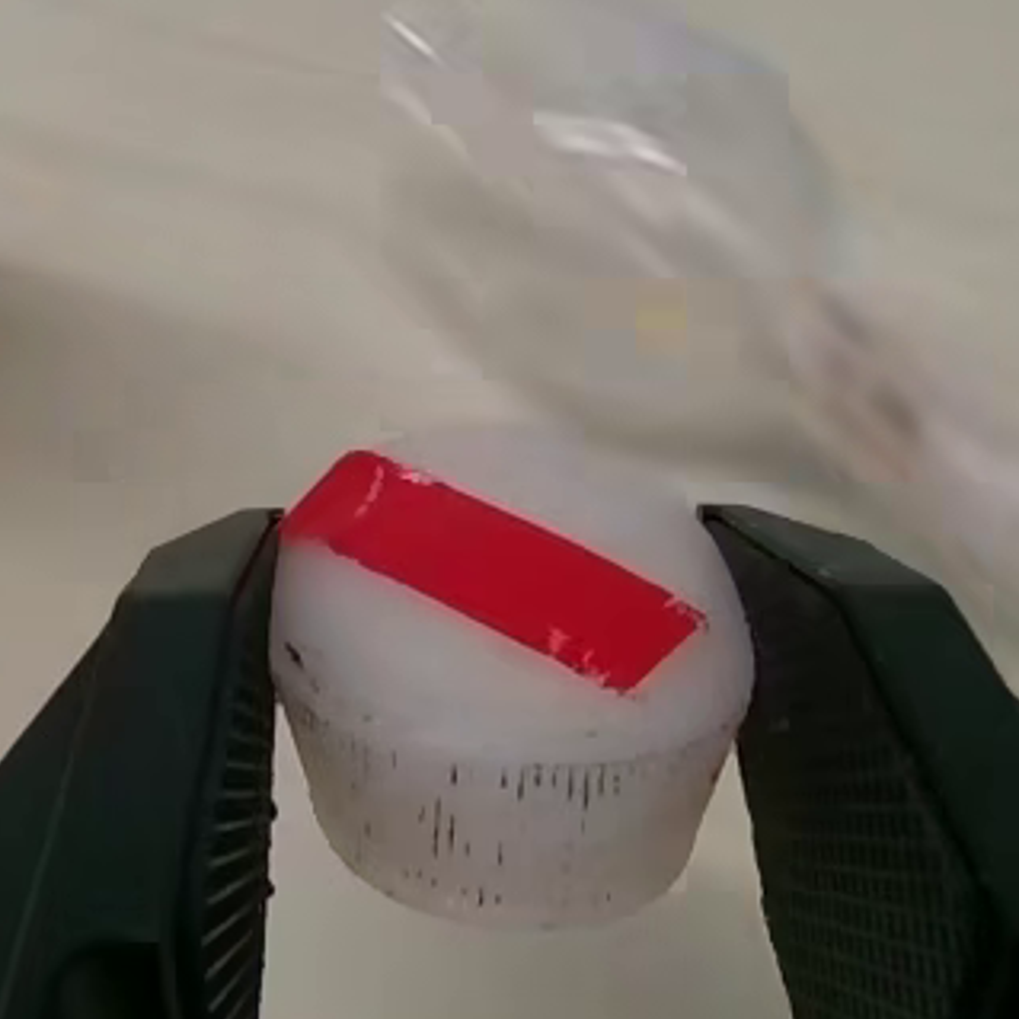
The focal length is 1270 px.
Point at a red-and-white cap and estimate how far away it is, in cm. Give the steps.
Position in the image: (499, 681)
Endpoints: (496, 925), (529, 434)
Size in the image = √((529 - 496)² + (925 - 434)²) = 492 px
Actual size ≈ 3.3 cm
Distance = focal length × actual size / size in the image = 1270 × 3.3 / 492 = 8.5 cm
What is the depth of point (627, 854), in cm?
8.1
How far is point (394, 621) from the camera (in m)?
0.082
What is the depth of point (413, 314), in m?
0.259
